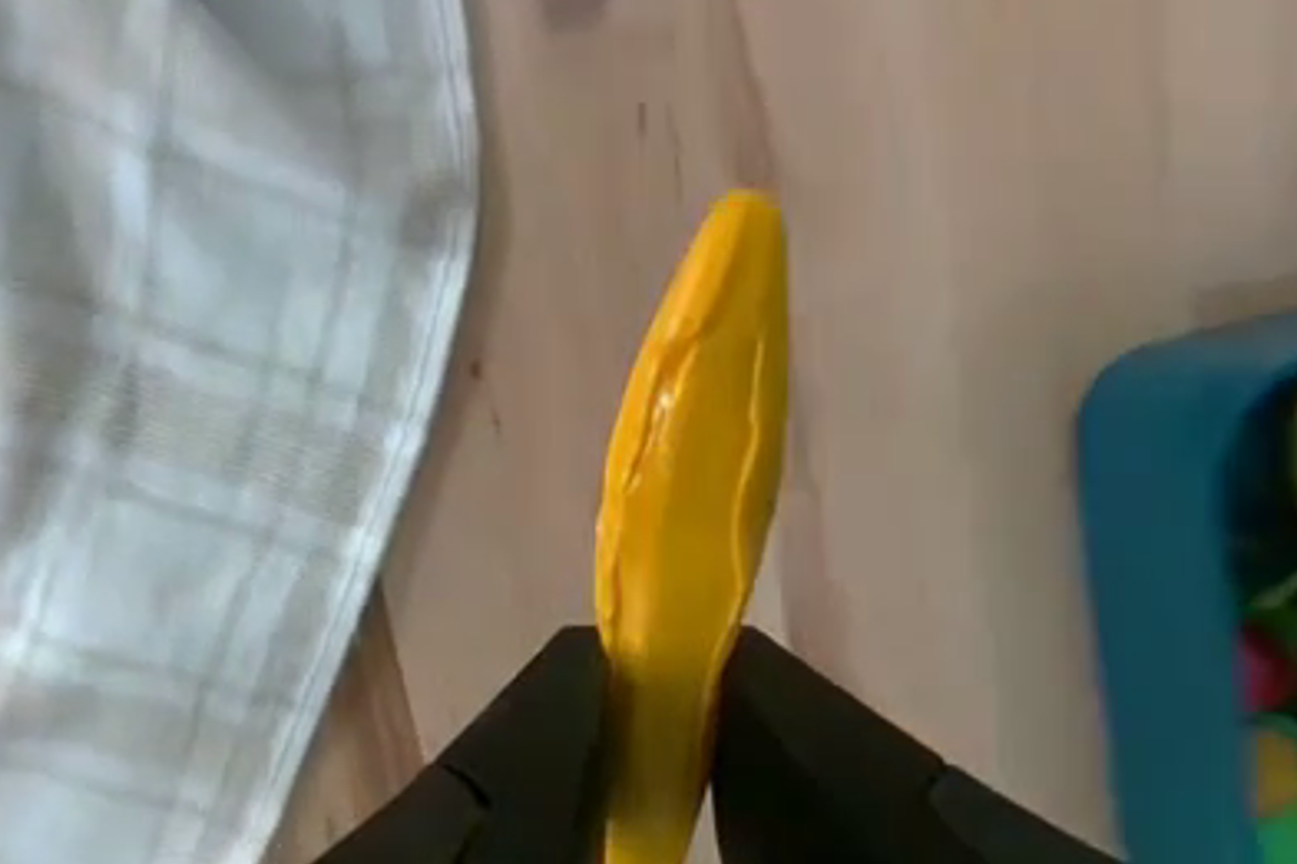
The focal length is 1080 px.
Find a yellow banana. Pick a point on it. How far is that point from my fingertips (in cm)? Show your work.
Where the fingertips would meet: pixel (675, 683), depth ~ 11.0 cm
Yellow banana: pixel (706, 405), depth ~ 9.0 cm
Forward = object depth - fingertip depth = 9.0 - 11.0 = -2.0 cm
Right of the fingertips ~ 0.1 cm
Down from the fingertips ~ -2.7 cm
Distance = sqrt(forward**2 + right**2 + down**2) = sqrt((-2.0)**2 + 0.1**2 + (-2.7)**2) = 3.4 cm
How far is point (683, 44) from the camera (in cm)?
21.5
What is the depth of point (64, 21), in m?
0.203
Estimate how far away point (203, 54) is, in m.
0.204
